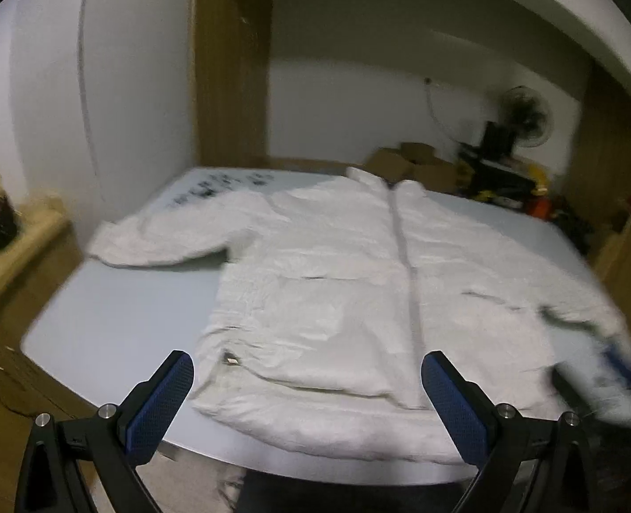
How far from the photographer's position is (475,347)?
0.328 metres

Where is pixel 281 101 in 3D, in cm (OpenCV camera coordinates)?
(-24.2, -115.6, 180.0)

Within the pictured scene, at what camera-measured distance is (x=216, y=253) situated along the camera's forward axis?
507 mm

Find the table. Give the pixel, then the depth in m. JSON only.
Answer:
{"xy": [113, 307], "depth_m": 0.374}

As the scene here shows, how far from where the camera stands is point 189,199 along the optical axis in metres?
0.698

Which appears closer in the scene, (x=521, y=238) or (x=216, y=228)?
(x=216, y=228)

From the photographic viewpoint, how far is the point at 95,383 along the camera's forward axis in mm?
261

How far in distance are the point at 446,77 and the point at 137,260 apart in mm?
2138

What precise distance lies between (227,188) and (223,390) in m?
0.629

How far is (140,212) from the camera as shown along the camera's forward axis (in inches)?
25.03

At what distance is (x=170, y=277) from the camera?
445mm

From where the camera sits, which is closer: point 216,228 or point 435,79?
point 216,228

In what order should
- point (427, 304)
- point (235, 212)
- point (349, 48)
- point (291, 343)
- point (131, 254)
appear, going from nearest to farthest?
point (291, 343), point (427, 304), point (131, 254), point (235, 212), point (349, 48)

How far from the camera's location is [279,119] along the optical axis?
1880 millimetres

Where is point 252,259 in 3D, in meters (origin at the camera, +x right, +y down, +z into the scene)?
(-0.103, 0.004, 0.442)

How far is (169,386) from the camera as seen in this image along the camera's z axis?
0.081m

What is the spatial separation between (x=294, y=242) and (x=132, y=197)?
528 millimetres

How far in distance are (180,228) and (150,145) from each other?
0.352 meters
